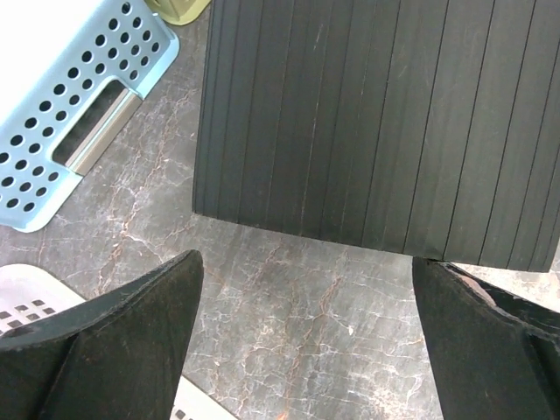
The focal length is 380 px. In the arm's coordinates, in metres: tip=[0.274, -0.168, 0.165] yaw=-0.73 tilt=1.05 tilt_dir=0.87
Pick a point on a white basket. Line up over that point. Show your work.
White basket: at (17, 297)
Spot straight below the gripper: (315, 267)
Offset right in the picture ≈ -0.219 m
Offset up in the picture ≈ -0.022 m
Picture right, in the arm's axes = (cos(yaw), sin(yaw)) = (cos(-0.73), sin(-0.73)) = (0.745, -0.667)
Picture up, in the arm's axes = (-sin(yaw), cos(yaw)) = (0.667, 0.745)
Move = offset right × picture right + offset up × picture up = -0.219 × (0.745, -0.667) + (-0.022) × (0.667, 0.745) = (-0.178, 0.130) m
Goal = tip + move = (0.274, -0.168) + (-0.178, 0.130) = (0.096, -0.038) m
Distance to move = √((-0.178)² + 0.130²) = 0.220 m
Lined up before moving (within 0.02 m)? 0.220 ≥ 0.02, so no
